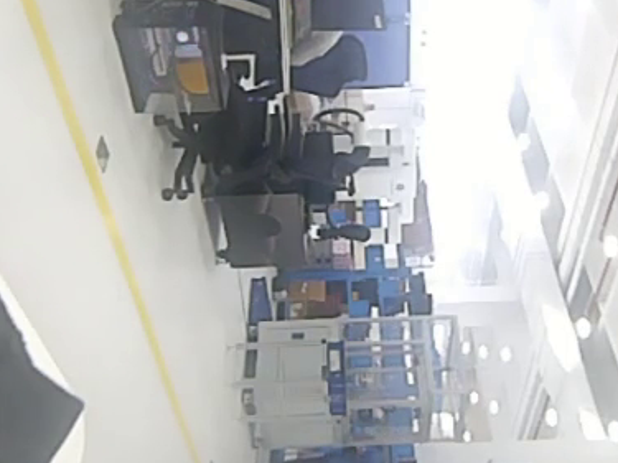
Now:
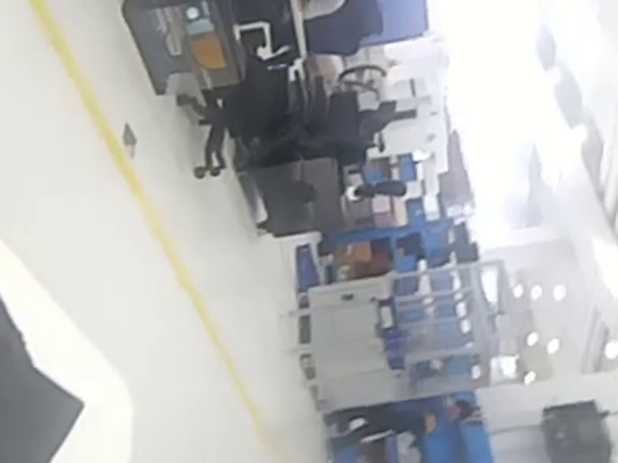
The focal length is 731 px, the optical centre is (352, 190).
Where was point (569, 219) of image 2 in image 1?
[523, 282]
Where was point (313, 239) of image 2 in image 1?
[270, 274]
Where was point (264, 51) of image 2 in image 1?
[247, 83]
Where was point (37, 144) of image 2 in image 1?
[11, 148]
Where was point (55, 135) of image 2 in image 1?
[30, 141]
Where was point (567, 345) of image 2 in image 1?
[507, 408]
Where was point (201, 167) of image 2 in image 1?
[170, 189]
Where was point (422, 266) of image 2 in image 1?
[375, 312]
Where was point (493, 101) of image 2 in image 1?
[464, 157]
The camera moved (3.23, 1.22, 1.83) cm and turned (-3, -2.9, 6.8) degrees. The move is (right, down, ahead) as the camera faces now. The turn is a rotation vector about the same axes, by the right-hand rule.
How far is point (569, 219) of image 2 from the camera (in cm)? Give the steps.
Same point in image 1: (523, 282)
Lens distortion: small
With the camera's turn undone = (523, 282) rotated by (3, 2.9, -6.8) degrees = (569, 221)
Shift in y = 221 − 219 = 2 px, too small to triangulate
Depth by eye ≈ 767.5 cm
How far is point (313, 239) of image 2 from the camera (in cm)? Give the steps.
Same point in image 1: (270, 274)
Lens distortion: small
With the camera's turn undone = (270, 274) rotated by (3, 2.9, -6.8) degrees = (316, 242)
Shift in x = 316 − 313 = 3 px, too small to triangulate
Depth by eye ≈ 653.7 cm
